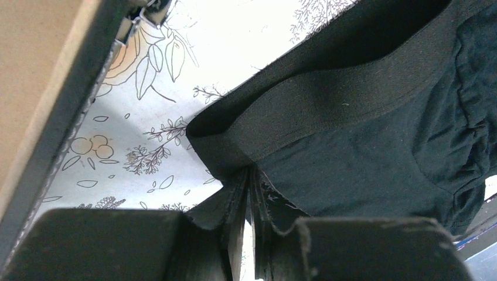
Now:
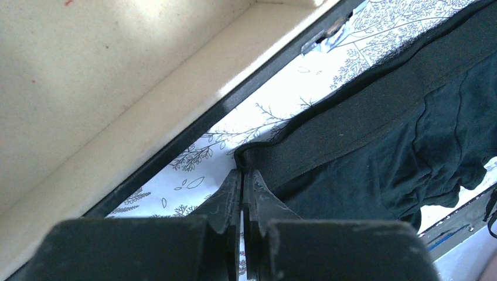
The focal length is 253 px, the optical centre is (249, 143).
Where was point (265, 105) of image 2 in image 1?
[208, 86]
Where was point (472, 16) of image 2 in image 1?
out of view
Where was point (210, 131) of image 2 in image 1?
[155, 130]
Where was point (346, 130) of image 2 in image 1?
[330, 89]
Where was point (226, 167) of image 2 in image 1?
[193, 161]
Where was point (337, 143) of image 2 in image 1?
[322, 107]
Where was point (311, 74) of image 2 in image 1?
[254, 33]
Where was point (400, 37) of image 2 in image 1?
out of view
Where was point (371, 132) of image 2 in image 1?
[368, 83]
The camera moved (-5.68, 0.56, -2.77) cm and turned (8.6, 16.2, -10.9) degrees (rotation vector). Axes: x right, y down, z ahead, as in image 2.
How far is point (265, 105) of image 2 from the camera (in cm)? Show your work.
In image 1: (208, 86)
Lens distortion: small
Corrected for the turn = (208, 86) rotated by (-8.6, -16.2, 10.9) degrees = (140, 108)
Shift in x = 140 - 265 = -125 px
Pixels from centre = 140 - 249 = -109 px
Depth = (focal length * move right - pixels from centre * move ahead) / shift = (253 * (-5.68) - (-109) * (-2.77)) / (-125) = (-1437.04 - 301.93) / (-125) = -1738.97 / (-125) = 13.9 cm
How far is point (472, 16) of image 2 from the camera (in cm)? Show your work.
In image 1: out of view, so can't triangulate
Depth ~ 16.7 cm
